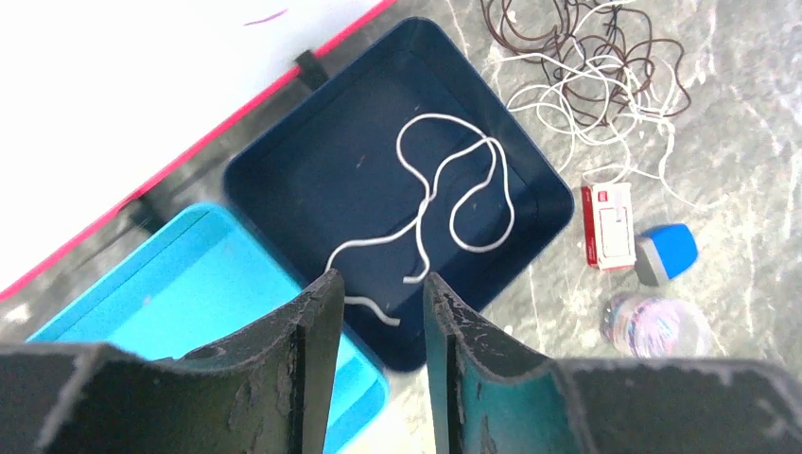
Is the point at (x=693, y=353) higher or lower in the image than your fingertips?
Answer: lower
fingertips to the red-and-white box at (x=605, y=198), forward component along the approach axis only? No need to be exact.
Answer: about 6 in
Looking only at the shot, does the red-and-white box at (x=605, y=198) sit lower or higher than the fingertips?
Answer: higher
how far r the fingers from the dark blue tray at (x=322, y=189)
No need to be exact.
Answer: about 7 in
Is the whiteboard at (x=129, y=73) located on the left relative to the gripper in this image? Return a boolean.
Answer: true
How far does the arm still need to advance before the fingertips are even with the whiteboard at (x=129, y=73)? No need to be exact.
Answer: about 5 in
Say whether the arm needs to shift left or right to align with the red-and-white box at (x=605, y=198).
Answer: right
